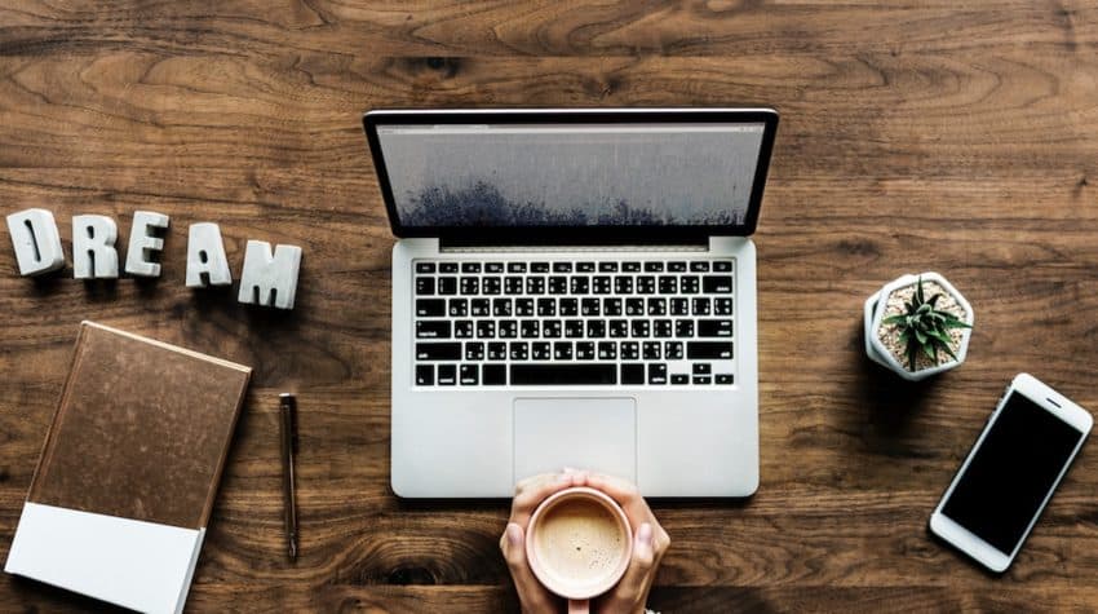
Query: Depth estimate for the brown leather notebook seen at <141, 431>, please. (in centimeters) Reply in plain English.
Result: From where the picture was taken, the brown leather notebook seen at <141, 431> is about 94.3 cm away.
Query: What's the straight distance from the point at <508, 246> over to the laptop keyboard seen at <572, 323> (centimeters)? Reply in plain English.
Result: Measured point to point, the point at <508, 246> and the laptop keyboard seen at <572, 323> are 8.5 cm apart.
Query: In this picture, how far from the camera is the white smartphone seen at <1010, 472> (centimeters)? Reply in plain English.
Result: The distance between the camera and the white smartphone seen at <1010, 472> comes out to 93.1 cm.
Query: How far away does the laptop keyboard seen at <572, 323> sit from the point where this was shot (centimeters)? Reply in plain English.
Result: Along the camera's viewing axis, the laptop keyboard seen at <572, 323> is 93.1 cm out.
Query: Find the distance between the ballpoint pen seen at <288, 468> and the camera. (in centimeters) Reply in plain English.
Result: Along the camera's viewing axis, the ballpoint pen seen at <288, 468> is 94.5 cm out.
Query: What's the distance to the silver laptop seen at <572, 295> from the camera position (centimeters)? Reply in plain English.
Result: From the viewpoint of this photo, the silver laptop seen at <572, 295> is 93.2 cm away.
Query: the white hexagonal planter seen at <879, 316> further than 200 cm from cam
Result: no
